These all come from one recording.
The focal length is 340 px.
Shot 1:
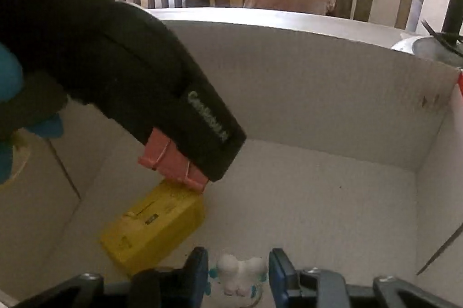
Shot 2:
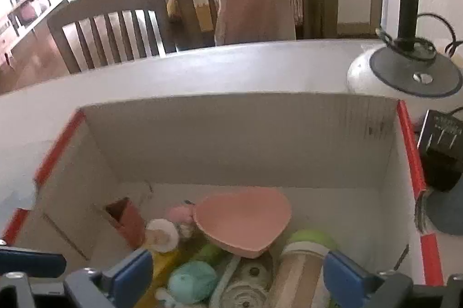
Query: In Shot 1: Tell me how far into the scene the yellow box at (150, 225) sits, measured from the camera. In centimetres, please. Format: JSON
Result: {"estimate_cm": 21.2}
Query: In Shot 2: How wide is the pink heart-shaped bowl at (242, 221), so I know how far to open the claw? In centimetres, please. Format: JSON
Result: {"estimate_cm": 6.7}
